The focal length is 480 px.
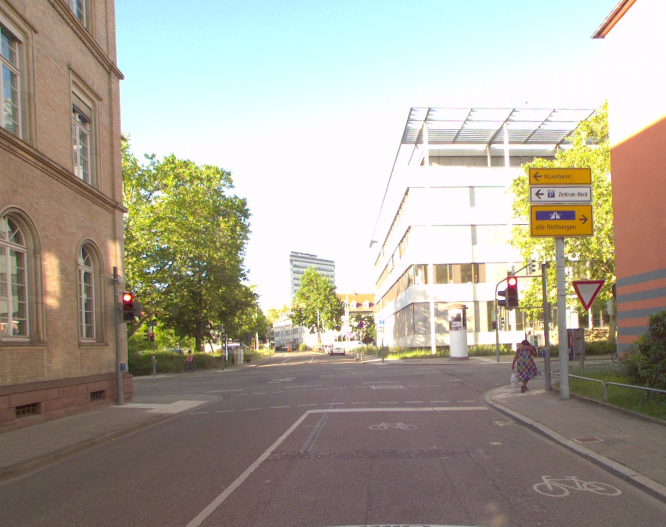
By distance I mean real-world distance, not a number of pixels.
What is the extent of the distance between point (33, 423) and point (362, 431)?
7.22 meters

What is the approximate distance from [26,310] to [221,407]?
198 inches

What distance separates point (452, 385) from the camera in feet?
52.8

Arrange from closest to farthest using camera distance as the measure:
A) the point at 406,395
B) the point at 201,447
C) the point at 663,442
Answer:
the point at 663,442 → the point at 201,447 → the point at 406,395

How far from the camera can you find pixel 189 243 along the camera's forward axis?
35.2 metres

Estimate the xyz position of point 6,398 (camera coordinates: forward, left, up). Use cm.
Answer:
(997, 636, -269)

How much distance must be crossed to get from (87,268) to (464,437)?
11599 mm

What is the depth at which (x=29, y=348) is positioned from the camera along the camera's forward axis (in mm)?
10962

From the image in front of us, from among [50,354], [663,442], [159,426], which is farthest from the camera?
[50,354]

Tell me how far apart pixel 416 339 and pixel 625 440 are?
40157mm

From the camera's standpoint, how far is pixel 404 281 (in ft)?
176

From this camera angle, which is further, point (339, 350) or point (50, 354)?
point (339, 350)

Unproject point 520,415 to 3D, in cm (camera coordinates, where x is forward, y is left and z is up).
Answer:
(907, -383, -300)

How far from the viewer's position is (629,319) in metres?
15.4

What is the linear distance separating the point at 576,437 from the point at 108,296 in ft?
43.3

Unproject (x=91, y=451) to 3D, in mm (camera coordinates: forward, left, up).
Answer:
(8357, 4087, -3187)

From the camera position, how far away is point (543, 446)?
21.6 feet

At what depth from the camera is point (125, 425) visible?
33.9 ft

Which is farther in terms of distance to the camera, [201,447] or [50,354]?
[50,354]

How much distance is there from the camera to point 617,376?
35.3ft

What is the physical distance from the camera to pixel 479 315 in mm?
46193

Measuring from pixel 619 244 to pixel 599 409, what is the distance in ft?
31.5

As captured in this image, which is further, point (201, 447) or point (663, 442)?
point (201, 447)
